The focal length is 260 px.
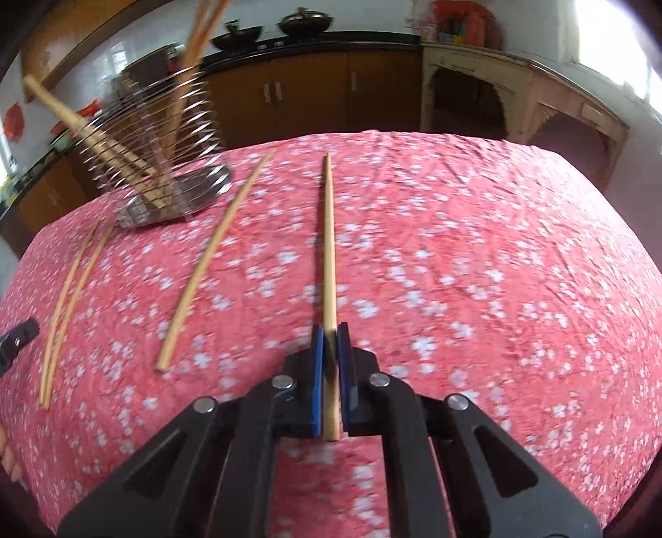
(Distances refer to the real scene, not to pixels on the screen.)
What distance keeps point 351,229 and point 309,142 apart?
0.17m

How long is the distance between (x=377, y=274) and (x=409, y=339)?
0.05 meters

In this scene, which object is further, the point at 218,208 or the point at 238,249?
the point at 218,208

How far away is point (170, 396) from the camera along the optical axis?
108 millimetres

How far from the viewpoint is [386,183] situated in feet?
0.72

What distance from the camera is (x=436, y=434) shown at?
63mm

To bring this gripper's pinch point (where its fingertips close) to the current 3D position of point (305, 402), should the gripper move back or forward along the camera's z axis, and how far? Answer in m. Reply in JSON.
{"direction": "back", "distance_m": 0.057}

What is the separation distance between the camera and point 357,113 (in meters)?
1.15

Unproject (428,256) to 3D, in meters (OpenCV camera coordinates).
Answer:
(0.066, -0.009, 0.160)

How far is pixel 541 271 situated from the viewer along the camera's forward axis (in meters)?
0.14

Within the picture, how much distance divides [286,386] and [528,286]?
0.546 ft

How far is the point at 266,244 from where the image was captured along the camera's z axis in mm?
178

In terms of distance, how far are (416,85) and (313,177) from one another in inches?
50.34

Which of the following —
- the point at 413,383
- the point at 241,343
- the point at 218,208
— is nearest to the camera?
the point at 413,383

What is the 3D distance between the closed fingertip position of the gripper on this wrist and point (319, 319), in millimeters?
14

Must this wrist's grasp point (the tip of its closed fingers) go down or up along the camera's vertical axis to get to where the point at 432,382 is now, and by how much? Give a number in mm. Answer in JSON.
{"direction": "down", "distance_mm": 19}

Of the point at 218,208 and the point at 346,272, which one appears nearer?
the point at 346,272

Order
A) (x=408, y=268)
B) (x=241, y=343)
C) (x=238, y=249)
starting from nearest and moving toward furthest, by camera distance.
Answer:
1. (x=241, y=343)
2. (x=408, y=268)
3. (x=238, y=249)

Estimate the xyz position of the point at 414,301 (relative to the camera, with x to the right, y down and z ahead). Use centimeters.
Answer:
(4.8, 1.8, 13.9)

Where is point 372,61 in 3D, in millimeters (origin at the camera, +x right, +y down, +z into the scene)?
(207, -1019, 924)

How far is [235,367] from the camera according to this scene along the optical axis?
4.74 inches

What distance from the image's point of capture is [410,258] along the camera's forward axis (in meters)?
0.16

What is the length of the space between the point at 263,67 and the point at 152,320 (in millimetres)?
1263

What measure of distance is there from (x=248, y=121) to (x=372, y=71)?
0.68m

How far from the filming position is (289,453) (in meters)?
0.09

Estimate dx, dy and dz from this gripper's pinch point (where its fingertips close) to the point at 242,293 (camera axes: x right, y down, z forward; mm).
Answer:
(-55, -22, 22)

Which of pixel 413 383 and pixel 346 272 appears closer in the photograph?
pixel 413 383
